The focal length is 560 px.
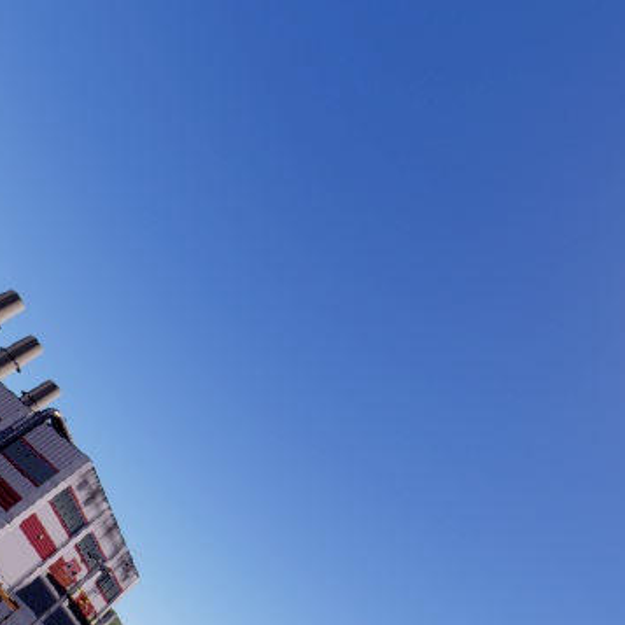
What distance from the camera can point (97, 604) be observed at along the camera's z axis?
5672 cm

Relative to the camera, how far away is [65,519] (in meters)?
46.6

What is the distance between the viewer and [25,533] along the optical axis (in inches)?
1692

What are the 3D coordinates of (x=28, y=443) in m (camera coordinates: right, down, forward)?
(-24.32, 11.51, 46.40)

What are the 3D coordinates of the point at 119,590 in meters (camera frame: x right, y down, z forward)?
(-21.89, 31.57, 59.36)

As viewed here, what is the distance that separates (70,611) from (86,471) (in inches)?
749

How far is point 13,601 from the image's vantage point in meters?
42.6

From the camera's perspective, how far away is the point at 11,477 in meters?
43.9

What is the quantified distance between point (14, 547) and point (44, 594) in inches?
362

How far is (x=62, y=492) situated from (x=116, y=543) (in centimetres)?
1310

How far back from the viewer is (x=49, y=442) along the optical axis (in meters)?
46.7

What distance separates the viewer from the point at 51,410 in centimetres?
4721

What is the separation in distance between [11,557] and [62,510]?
16.5 ft

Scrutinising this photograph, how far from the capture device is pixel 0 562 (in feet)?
138

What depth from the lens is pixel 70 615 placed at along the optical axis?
53484 mm

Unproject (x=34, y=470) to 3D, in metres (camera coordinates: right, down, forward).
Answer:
(-23.10, 13.28, 44.65)
